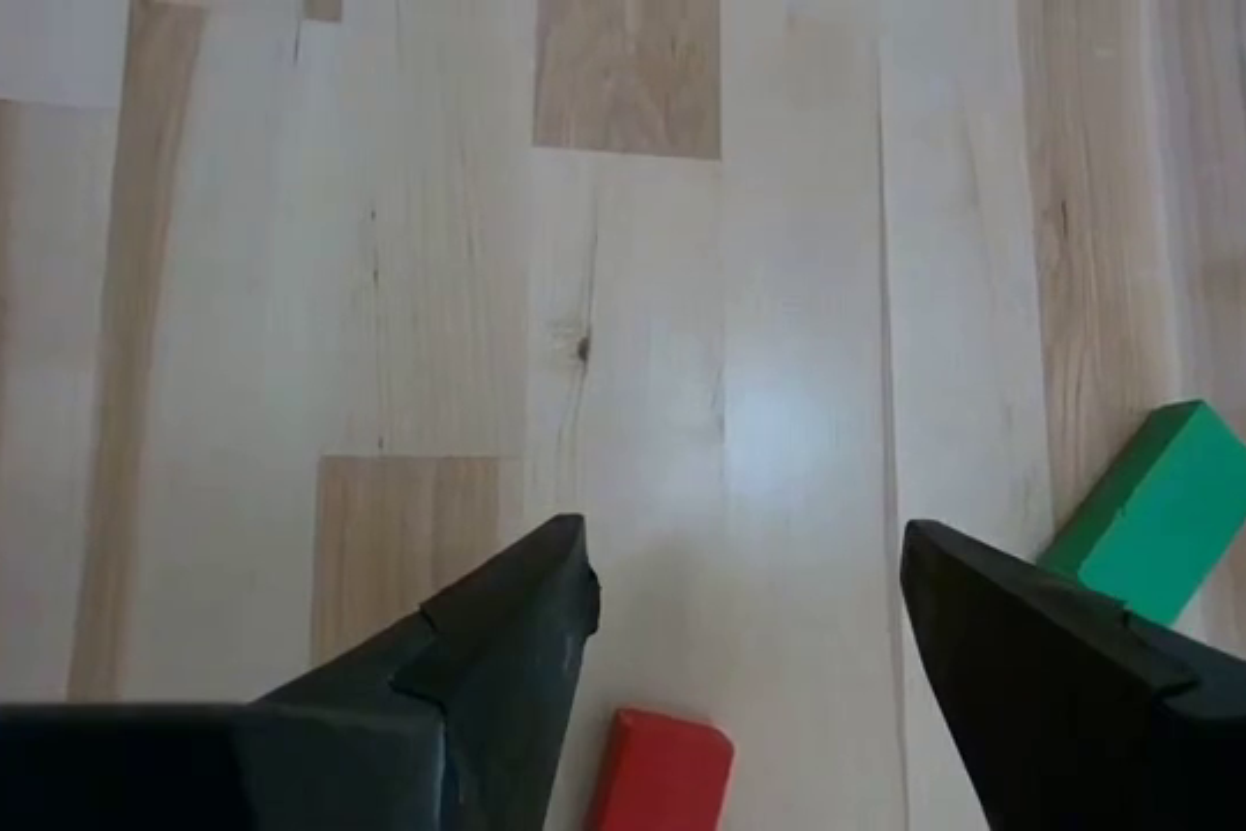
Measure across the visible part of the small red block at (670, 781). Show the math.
True span ≈ 2.6 cm
Edges: (602, 766), (723, 794)
Apparent span = √((723 - 602)² + (794 - 766)²) = 124 px
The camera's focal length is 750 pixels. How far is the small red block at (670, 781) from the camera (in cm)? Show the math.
Depth = focal length × true span / apparent span = 750 × 2.6 / 124 = 15.7 cm
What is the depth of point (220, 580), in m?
0.15
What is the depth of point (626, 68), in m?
0.18
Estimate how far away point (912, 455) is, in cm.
18.6
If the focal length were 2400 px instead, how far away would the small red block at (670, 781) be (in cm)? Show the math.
Depth = focal length × true span / apparent span = 2400 × 2.6 / 124 = 50.3 cm
